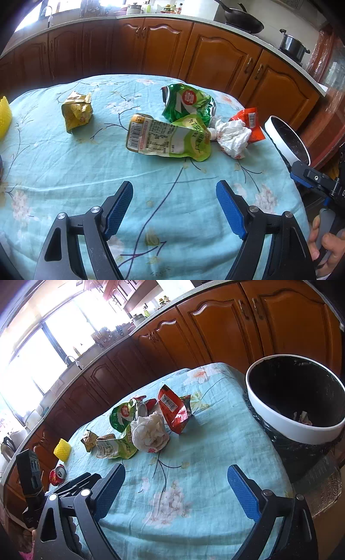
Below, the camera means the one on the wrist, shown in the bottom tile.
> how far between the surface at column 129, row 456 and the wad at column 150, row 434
~7.7 cm
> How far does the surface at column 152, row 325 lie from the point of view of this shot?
~87.5 cm
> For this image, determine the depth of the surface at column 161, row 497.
~15.7 cm
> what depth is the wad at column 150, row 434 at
~20.3 cm
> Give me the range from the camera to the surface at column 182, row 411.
~19.5 cm
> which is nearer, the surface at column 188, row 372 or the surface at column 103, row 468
the surface at column 103, row 468
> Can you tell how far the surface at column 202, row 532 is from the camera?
~10.4 cm
